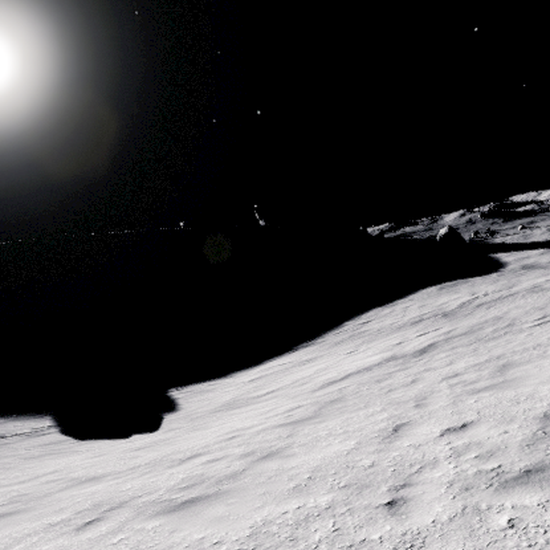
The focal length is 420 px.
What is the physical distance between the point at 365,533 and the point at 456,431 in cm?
278

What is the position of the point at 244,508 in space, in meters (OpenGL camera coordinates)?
(-0.36, -2.80, -4.89)

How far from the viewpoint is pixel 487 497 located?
3.76 m

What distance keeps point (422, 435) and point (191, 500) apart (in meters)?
3.41

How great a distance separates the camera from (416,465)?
497 cm

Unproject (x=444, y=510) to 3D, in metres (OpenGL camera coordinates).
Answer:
(1.55, -2.16, -3.72)

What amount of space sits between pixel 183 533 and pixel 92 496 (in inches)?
131

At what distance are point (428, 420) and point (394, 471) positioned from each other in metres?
2.07

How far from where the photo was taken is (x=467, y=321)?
18.5 metres

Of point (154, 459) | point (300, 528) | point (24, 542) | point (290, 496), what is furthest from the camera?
point (154, 459)

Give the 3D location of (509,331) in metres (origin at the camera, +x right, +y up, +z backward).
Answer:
(7.51, -1.89, -13.38)

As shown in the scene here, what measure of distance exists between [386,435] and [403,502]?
97.1 inches

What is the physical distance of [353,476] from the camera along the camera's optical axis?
5.10 m

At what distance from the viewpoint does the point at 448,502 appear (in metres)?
3.84

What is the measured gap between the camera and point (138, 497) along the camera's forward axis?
6.23 metres

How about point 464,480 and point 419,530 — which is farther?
point 464,480

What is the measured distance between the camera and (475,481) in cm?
413

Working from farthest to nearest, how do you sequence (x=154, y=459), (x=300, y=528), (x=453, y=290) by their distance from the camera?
(x=453, y=290) → (x=154, y=459) → (x=300, y=528)

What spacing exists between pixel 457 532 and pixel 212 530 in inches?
100

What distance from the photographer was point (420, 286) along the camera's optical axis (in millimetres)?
41323

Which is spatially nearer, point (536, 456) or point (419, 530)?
point (419, 530)

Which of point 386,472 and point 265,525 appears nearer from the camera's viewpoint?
point 265,525

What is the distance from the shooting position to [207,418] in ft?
44.9
